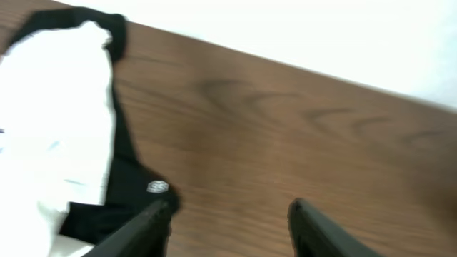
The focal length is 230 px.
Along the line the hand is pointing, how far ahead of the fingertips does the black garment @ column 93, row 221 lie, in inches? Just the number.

4.7

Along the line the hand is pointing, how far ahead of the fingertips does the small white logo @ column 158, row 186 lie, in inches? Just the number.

6.5

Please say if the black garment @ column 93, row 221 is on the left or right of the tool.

left

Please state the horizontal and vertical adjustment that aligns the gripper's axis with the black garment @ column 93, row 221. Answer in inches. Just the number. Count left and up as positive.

[6.2, -5.5]

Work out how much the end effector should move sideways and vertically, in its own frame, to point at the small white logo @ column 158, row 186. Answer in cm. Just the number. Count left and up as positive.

[9.3, -12.8]

